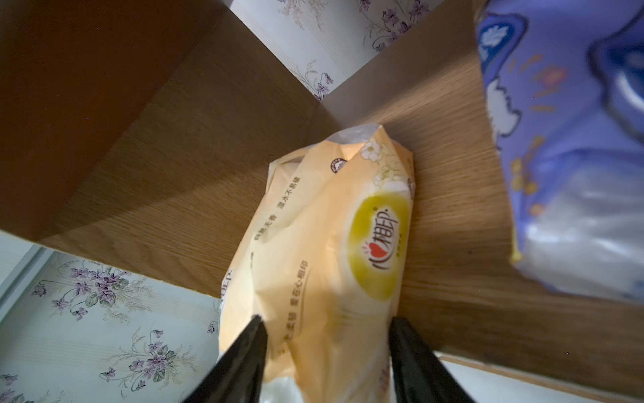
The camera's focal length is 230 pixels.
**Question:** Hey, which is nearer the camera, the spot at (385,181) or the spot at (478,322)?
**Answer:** The spot at (478,322).

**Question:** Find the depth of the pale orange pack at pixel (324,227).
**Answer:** 3.8in.

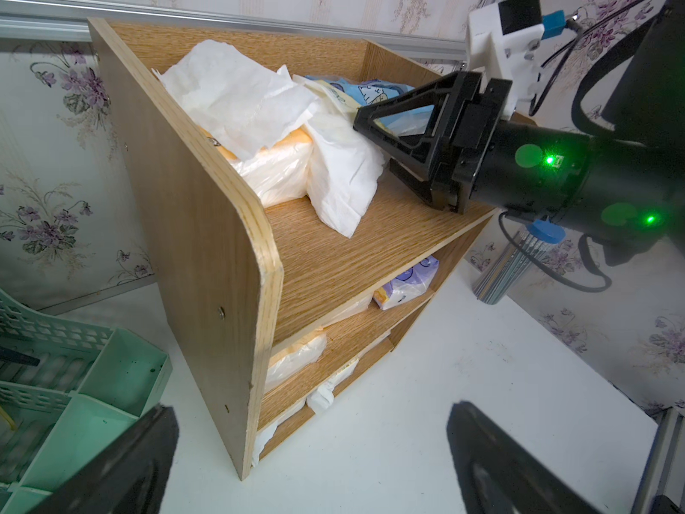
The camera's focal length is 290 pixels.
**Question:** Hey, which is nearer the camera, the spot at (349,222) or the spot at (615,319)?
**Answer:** The spot at (349,222).

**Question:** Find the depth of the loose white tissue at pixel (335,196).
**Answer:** 8.7in.

